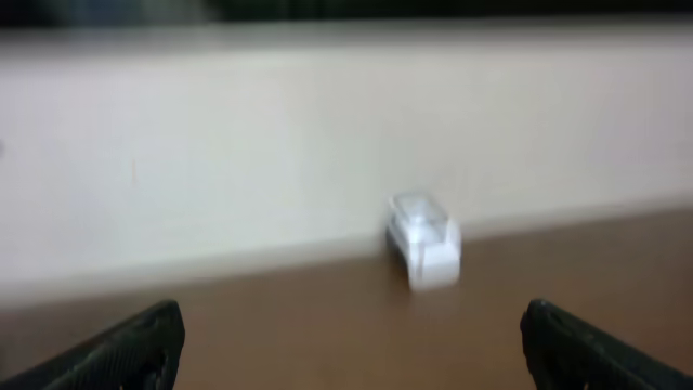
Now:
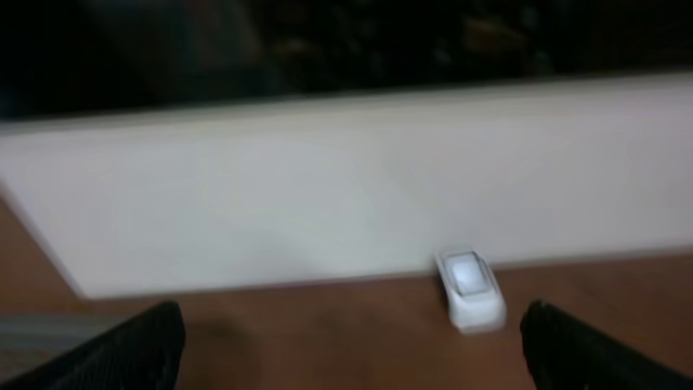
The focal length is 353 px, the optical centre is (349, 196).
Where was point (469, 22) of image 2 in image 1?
out of view
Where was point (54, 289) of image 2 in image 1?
out of view
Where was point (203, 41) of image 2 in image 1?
out of view
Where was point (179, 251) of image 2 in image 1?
[92, 194]
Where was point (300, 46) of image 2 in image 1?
out of view
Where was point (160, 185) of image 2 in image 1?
[76, 98]
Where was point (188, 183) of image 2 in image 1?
[111, 97]
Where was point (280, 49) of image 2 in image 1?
out of view
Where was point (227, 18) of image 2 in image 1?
out of view
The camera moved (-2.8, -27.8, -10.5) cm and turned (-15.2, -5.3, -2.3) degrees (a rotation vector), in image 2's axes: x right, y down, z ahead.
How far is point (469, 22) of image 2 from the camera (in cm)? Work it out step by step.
Match in image 1: out of view, so can't triangulate
Estimated depth: about 55.1 cm
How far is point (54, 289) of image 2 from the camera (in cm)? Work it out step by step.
Match in image 1: out of view, so can't triangulate
Estimated depth: about 70.0 cm
